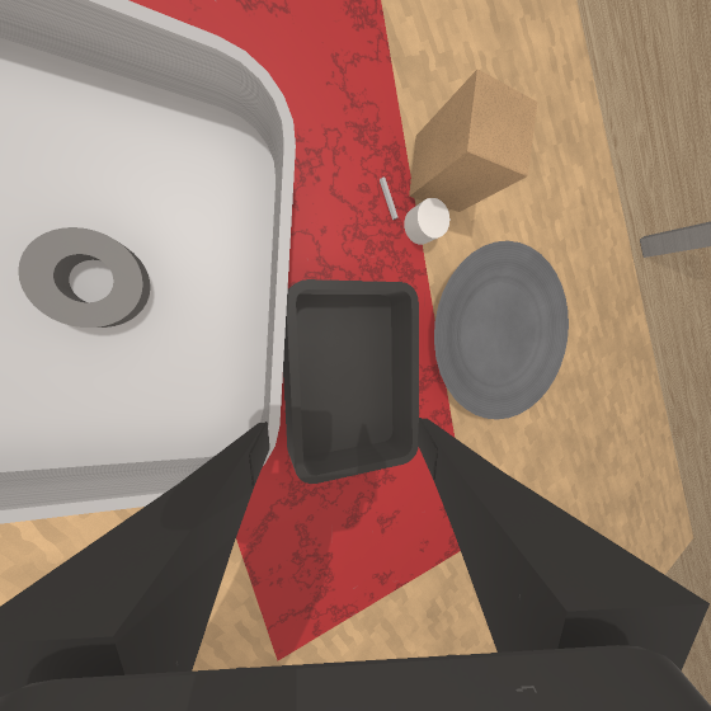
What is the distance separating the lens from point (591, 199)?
15.87 inches

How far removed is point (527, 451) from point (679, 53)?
2.510 metres

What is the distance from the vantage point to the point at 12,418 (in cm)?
20.6

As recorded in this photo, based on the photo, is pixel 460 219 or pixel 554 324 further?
pixel 554 324

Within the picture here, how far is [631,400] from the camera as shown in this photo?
0.482 meters

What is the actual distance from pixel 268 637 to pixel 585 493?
482 millimetres

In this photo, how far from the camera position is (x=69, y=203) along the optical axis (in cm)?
20.7

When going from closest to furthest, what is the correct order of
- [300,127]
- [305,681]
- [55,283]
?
1. [305,681]
2. [55,283]
3. [300,127]

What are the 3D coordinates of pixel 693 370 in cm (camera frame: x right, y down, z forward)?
(216.8, 9.4, 189.1)

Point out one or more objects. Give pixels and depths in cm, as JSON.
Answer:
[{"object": "tray", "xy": [351, 377], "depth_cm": 29.5}, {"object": "box", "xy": [474, 144], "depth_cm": 22.4}, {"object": "bin", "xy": [187, 206], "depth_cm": 23.2}, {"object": "cap", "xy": [427, 221], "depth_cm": 28.5}, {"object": "plate", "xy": [500, 330], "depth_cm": 35.8}]

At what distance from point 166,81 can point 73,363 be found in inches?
8.46

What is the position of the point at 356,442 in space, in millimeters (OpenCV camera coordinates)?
(1, 90, 304)

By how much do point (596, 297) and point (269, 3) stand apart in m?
0.500

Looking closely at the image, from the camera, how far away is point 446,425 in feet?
1.140

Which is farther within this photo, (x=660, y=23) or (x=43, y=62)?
(x=660, y=23)

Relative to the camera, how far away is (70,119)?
0.203m

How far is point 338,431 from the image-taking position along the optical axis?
296mm

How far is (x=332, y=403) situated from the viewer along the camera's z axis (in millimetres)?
290
